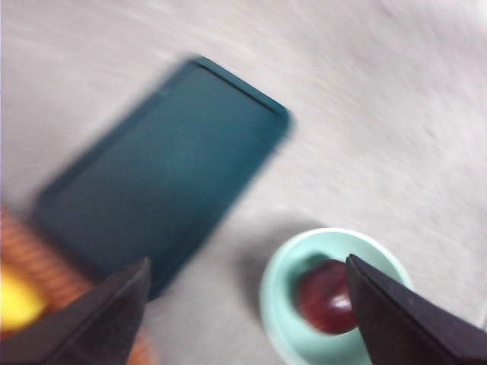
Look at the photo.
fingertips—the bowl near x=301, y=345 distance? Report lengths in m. 0.228 metres
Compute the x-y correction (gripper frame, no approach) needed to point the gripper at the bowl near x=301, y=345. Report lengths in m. right by 0.046 metres, down by 0.176 metres
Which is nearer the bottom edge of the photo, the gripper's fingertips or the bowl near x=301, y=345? the bowl near x=301, y=345
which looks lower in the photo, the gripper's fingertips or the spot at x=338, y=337 the spot at x=338, y=337
